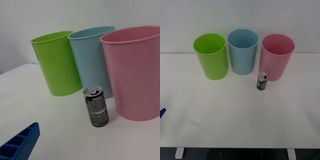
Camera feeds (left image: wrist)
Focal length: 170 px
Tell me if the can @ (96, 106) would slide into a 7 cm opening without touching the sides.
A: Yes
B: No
A
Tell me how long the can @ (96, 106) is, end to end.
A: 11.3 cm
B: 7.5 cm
A
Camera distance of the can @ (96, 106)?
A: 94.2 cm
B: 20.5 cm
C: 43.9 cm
C
